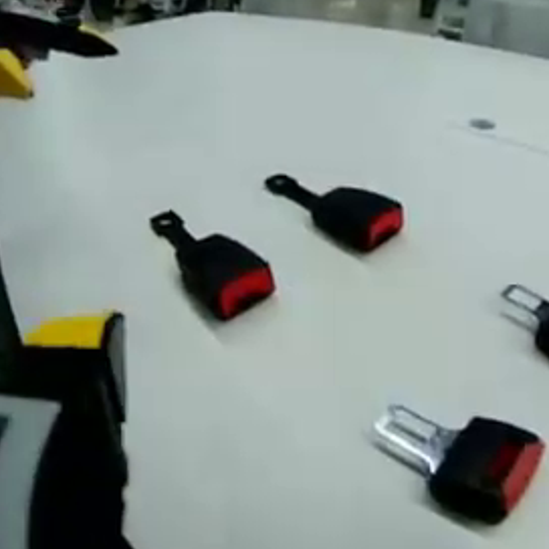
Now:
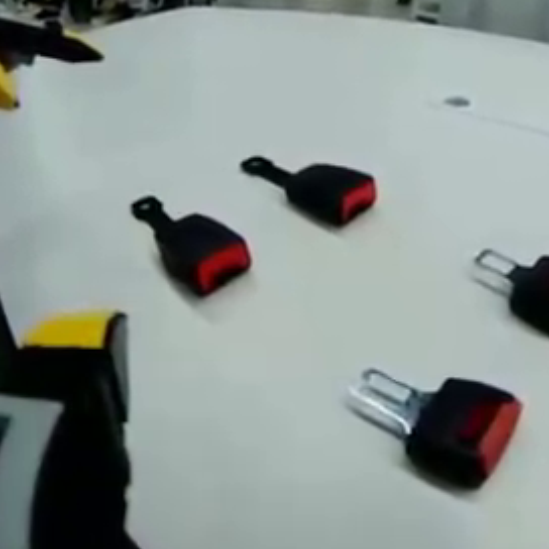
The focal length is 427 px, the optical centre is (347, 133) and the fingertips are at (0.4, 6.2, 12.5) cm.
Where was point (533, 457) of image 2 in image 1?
out of view
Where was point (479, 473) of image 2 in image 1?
[500, 511]
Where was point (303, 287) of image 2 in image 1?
[328, 314]
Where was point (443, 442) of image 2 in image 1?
[466, 481]
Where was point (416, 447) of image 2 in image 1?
[440, 485]
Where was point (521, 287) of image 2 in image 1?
[547, 323]
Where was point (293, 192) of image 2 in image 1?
[319, 215]
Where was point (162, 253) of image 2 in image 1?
[182, 272]
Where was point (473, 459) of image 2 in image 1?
[495, 497]
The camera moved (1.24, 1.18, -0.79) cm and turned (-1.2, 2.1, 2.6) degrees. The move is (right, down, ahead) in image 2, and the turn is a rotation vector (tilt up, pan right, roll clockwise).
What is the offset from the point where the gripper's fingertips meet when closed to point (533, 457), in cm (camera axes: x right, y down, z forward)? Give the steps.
Same point in image 1: out of view, so can't triangulate
Depth ≈ 15.6 cm
Right of the camera ≈ 9.6 cm
Down from the camera ≈ 16.6 cm
From the fingertips = (right, down, depth) - fingertips = (9.6, 16.6, 15.6) - (0.4, 6.2, 12.5) = (9.2, 10.4, 3.1) cm
Between the fingers? no
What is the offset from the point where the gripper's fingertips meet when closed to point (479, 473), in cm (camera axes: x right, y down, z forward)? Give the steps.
Same point in image 1: (500, 511)
Lens distortion: too large to triangulate
Depth ≈ 13.9 cm
Right of the camera ≈ 5.9 cm
Down from the camera ≈ 15.2 cm
From the fingertips = (right, down, depth) - fingertips = (5.9, 15.2, 13.9) - (0.4, 6.2, 12.5) = (5.5, 9.0, 1.4) cm
Between the fingers? no
